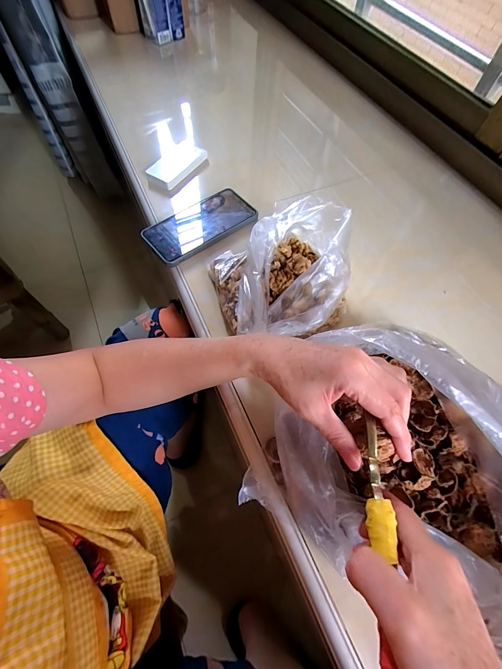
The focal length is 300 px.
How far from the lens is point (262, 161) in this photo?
1262mm

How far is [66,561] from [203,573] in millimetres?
427

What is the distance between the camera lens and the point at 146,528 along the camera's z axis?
0.447 m

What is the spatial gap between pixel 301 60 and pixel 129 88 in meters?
0.481

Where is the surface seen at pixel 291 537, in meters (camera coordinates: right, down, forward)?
(0.038, 0.189, 0.278)

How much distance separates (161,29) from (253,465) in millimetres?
859

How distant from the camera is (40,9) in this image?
78.3cm

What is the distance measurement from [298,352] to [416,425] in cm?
14.0

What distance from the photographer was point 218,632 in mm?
596

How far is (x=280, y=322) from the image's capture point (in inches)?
12.89

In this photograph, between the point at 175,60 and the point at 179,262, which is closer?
the point at 179,262

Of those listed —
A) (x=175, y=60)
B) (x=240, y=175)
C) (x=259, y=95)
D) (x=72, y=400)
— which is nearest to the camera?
(x=72, y=400)

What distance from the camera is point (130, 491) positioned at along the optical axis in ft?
1.360

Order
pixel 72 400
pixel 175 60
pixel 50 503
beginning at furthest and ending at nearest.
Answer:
pixel 175 60 > pixel 50 503 > pixel 72 400

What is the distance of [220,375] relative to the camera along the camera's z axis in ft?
0.951

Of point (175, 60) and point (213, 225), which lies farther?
point (175, 60)

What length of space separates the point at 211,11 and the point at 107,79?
348 mm

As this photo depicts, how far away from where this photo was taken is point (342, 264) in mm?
338

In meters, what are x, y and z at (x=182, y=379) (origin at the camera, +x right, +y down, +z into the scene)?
(-0.068, 0.045, 0.298)

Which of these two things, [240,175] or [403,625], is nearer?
[403,625]

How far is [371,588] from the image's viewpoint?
0.156m

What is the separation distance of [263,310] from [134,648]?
0.411 m

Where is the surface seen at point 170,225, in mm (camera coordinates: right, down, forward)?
(-115, -157, 429)
